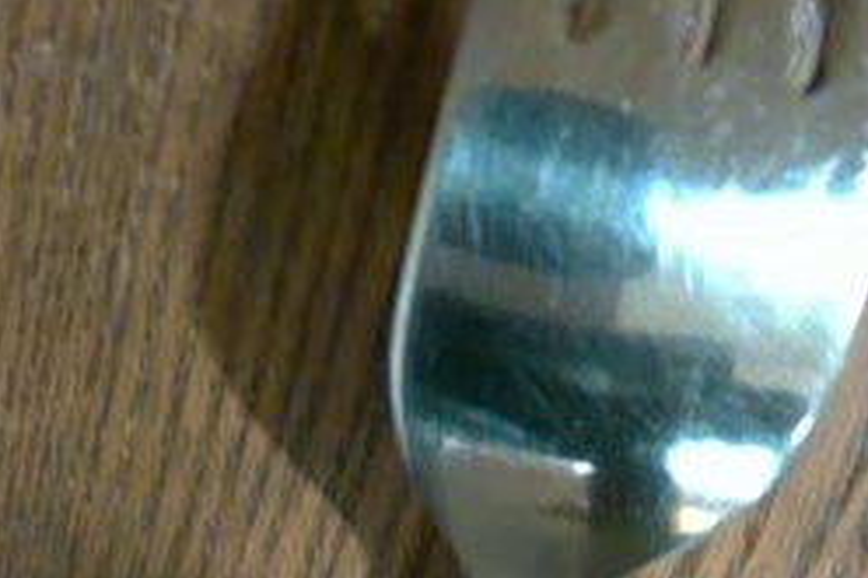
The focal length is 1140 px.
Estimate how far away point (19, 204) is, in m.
0.080
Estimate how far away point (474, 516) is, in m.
0.073
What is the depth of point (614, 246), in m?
0.065
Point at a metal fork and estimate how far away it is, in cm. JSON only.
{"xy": [645, 243], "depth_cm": 6.5}
